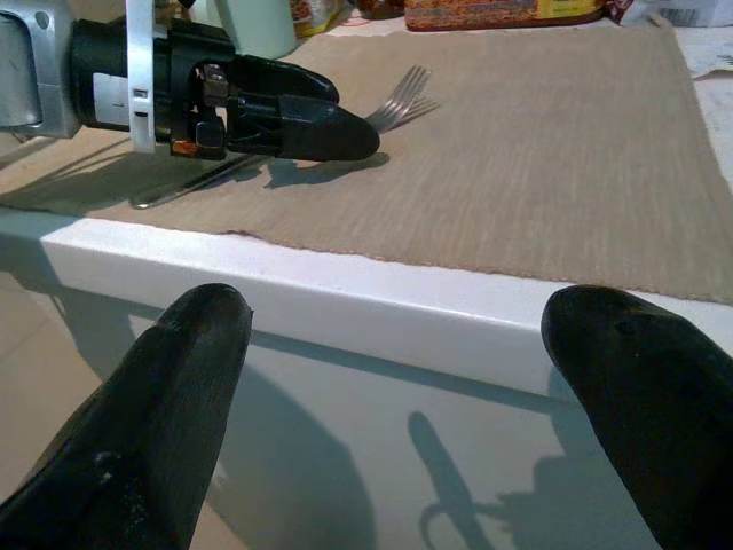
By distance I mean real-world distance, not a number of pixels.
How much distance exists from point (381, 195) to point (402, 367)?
0.269 ft

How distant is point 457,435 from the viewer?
0.22m

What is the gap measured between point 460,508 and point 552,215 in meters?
0.19

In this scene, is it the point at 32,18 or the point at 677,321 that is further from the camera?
the point at 32,18

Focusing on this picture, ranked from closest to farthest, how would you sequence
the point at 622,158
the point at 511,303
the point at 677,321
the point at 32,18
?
the point at 677,321
the point at 511,303
the point at 32,18
the point at 622,158

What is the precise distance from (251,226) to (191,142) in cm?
4.7

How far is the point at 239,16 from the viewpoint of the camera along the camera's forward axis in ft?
1.32

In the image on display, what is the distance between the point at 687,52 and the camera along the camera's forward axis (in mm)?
305

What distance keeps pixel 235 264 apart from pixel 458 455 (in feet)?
0.48

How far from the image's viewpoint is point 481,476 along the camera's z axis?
23.9cm

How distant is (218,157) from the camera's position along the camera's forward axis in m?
0.22

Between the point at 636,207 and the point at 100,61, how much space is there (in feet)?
0.77

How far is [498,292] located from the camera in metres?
0.16

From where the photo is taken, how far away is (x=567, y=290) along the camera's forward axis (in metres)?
0.10

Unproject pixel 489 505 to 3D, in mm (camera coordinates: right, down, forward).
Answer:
(70, 134, 261)

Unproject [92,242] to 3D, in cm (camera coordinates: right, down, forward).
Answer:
(-13.4, -1.3, 22.5)

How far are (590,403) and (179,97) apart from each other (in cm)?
19.7

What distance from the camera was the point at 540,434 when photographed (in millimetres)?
192

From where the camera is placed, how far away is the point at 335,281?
0.586 ft

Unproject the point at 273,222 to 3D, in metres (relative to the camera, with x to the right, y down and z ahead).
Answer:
(-0.044, -0.022, 0.217)

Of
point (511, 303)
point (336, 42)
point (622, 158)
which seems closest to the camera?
point (511, 303)

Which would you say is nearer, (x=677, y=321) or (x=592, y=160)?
(x=677, y=321)

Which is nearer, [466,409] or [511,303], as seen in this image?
[511,303]
